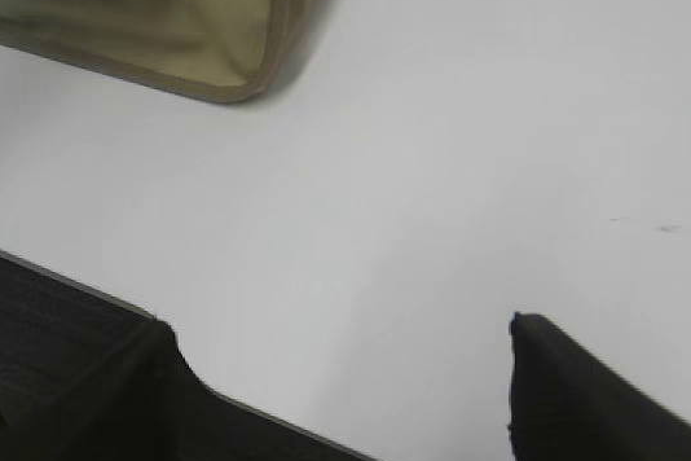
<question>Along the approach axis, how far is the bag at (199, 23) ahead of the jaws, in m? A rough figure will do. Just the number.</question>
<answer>0.28</answer>
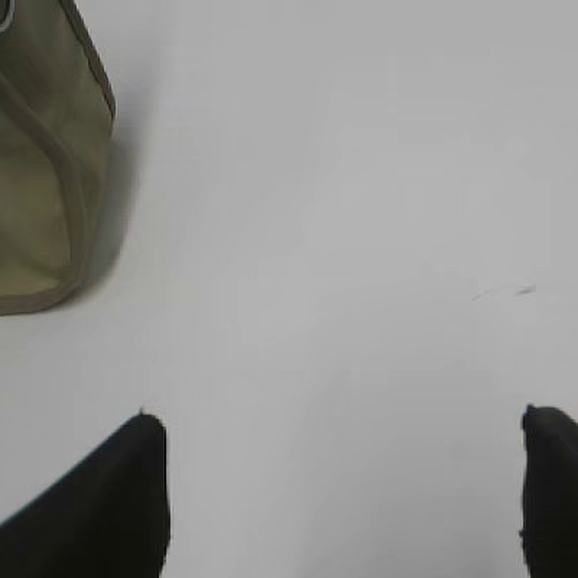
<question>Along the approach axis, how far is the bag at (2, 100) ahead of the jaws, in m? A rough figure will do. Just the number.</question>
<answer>0.22</answer>
